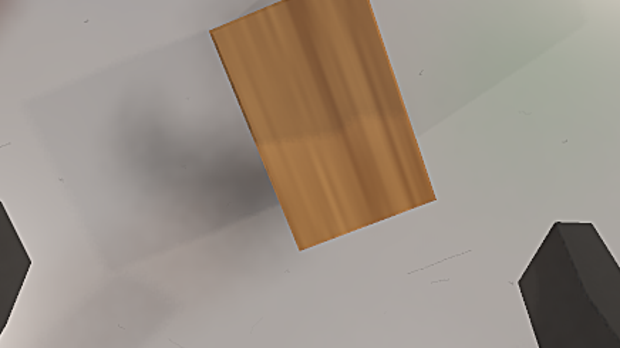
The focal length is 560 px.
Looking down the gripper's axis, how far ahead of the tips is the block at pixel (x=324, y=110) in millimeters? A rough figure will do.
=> 36mm.
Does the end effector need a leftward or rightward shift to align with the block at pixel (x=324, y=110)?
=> Right.
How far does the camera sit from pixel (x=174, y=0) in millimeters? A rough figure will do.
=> 179mm.
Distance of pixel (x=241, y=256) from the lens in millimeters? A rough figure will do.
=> 201mm.
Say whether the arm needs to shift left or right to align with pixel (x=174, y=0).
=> Left.
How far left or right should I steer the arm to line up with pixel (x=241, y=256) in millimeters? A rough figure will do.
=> 12mm to the left.
